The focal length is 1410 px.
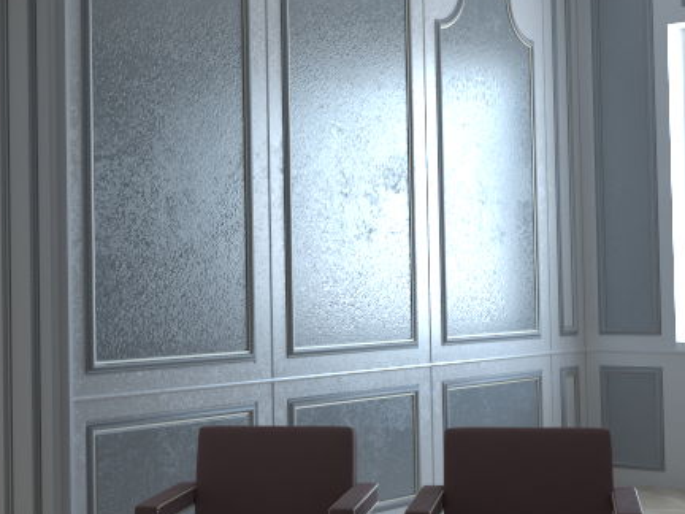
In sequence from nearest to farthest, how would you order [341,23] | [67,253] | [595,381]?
[67,253] < [341,23] < [595,381]

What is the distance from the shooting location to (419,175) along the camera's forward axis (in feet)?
20.0

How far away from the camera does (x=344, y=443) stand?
3.91m

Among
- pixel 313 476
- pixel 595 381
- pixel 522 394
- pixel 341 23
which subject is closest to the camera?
pixel 313 476

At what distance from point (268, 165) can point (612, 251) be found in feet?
7.83

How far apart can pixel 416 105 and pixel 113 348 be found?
6.58 ft

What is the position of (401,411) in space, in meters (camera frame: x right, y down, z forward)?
(0.25, 0.65, 5.96)

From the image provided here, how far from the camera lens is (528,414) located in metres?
6.74

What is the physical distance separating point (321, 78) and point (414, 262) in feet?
3.09

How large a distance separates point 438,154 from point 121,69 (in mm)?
1867

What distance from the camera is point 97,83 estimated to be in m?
4.70

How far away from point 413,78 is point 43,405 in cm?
235

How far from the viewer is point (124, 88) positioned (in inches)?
189

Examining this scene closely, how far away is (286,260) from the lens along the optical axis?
5.41 metres

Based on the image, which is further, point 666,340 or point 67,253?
point 666,340

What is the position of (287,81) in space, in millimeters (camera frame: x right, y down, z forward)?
(-213, -679, 5431)

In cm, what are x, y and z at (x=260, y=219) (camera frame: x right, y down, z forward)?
(-31, -14, 531)

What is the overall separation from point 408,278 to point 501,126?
1.04 metres

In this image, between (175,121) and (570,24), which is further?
(570,24)

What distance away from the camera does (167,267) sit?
16.2 feet

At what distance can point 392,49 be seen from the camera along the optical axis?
5.98 m

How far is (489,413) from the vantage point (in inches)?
255

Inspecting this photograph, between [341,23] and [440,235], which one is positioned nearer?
[341,23]
